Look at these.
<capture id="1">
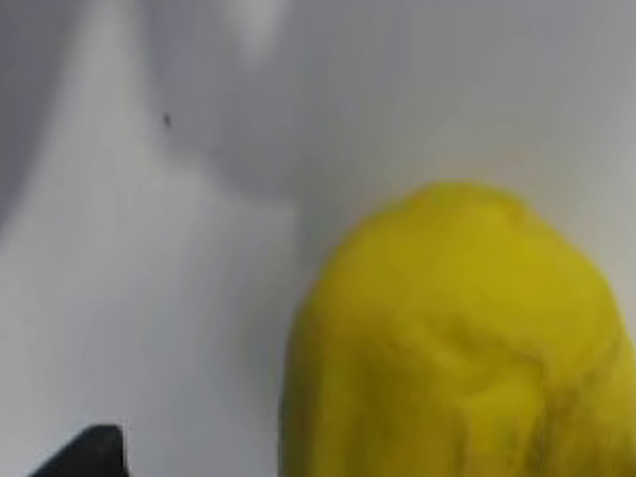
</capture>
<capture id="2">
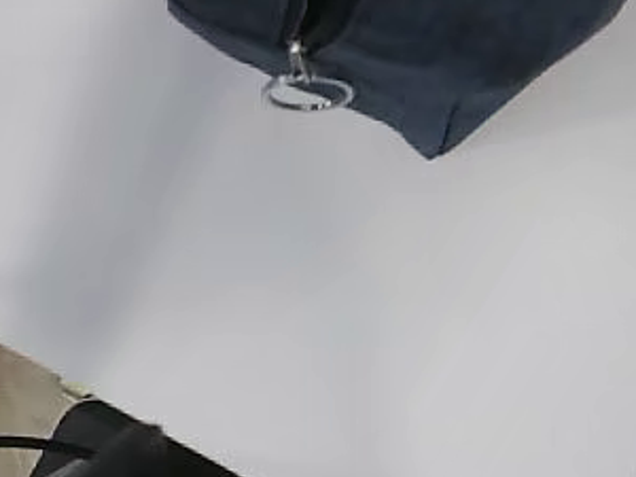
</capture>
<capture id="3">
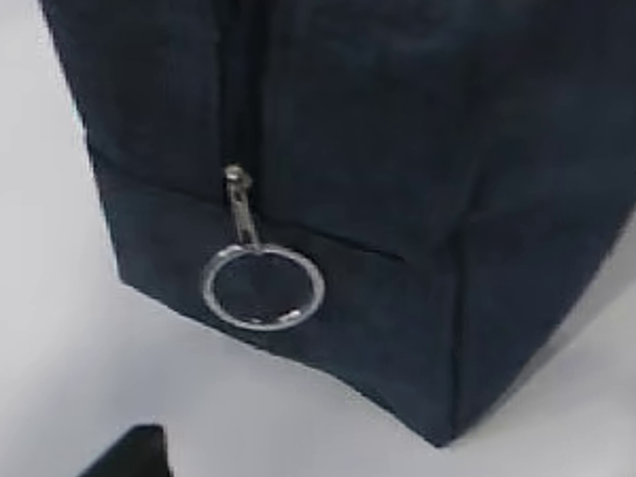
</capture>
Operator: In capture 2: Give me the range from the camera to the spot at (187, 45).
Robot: 45.4 cm.
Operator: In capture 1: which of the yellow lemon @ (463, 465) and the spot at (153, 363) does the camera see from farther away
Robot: The spot at (153, 363).
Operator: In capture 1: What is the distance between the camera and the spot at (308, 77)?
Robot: 15.5 cm.
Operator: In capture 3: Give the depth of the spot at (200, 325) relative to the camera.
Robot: 38.1 cm.
